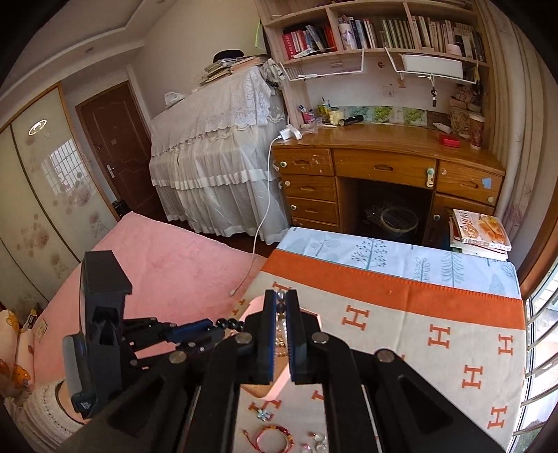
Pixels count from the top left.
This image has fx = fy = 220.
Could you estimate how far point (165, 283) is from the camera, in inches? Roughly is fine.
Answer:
Relative to the camera, point (165, 283) sits at a depth of 30 in.
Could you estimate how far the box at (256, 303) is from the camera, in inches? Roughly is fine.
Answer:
Relative to the camera, the box at (256, 303) sits at a depth of 16 in.
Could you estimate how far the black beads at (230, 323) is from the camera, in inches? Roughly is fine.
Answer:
Relative to the camera, the black beads at (230, 323) sits at a depth of 9 in.
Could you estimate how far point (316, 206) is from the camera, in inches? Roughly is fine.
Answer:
Relative to the camera, point (316, 206) sits at a depth of 48 in.
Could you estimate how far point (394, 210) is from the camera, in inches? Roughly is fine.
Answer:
Relative to the camera, point (394, 210) sits at a depth of 46 in.
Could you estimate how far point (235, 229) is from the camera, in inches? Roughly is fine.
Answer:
Relative to the camera, point (235, 229) sits at a depth of 66 in.
